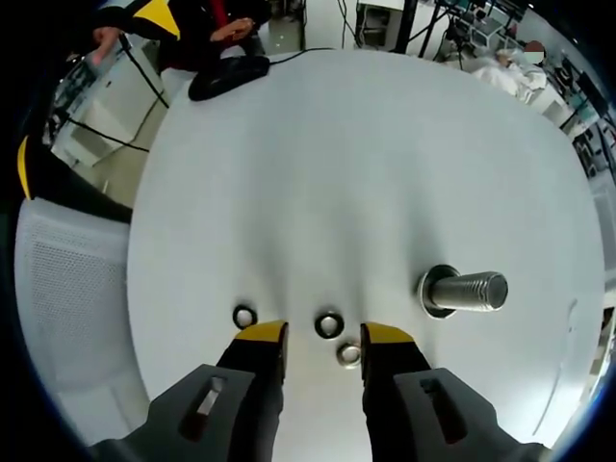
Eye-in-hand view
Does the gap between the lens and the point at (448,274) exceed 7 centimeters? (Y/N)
Y
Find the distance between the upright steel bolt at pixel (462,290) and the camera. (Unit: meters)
0.079 meters
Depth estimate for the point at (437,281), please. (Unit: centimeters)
10.8 centimeters
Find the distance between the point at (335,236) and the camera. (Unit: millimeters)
137 millimeters
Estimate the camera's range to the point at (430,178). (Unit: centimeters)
14.6 centimeters
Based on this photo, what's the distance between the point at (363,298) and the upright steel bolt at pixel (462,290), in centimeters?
6.4 centimeters
